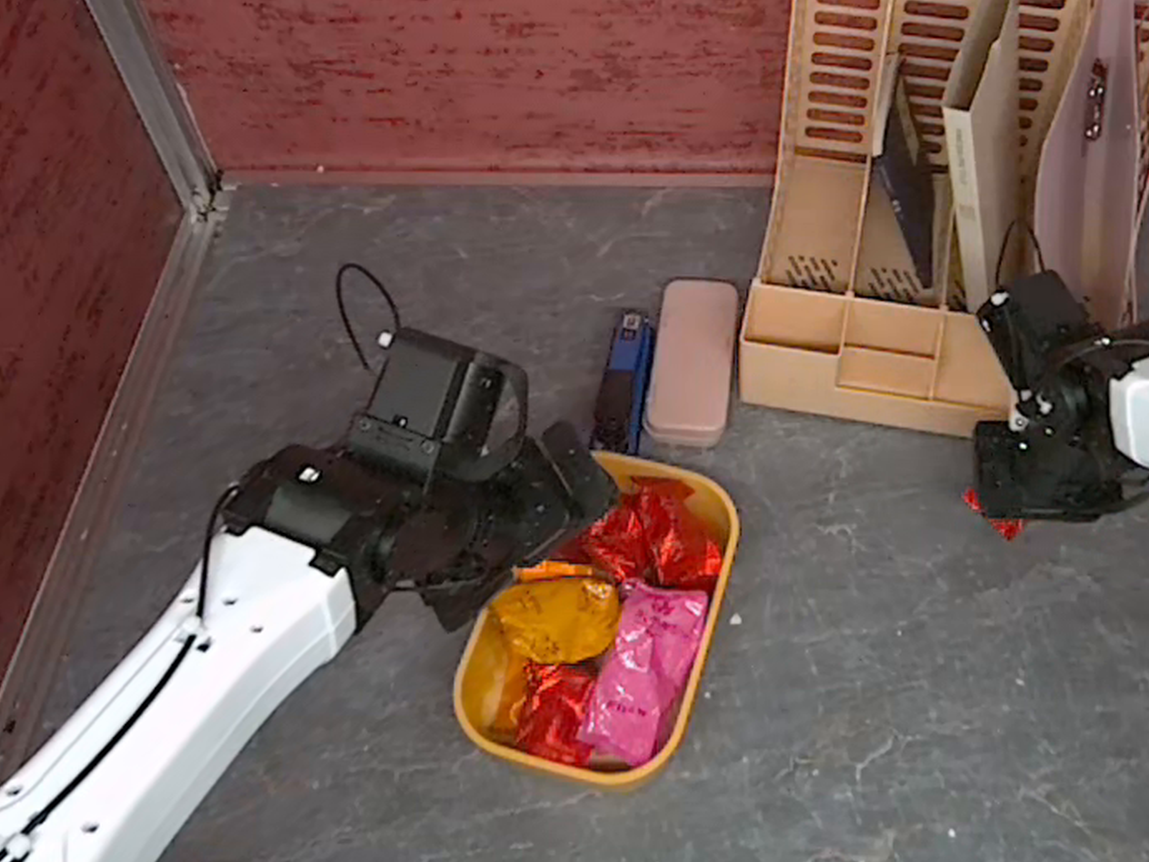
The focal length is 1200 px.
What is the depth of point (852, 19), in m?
1.116
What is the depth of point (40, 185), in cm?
99.5
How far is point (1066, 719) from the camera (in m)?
0.892
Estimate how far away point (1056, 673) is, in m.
0.915
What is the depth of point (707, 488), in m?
0.943
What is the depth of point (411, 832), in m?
0.836
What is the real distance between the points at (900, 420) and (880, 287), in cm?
15.5
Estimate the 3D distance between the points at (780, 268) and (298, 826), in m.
0.619
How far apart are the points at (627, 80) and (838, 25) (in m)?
0.214
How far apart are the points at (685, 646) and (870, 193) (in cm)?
44.0
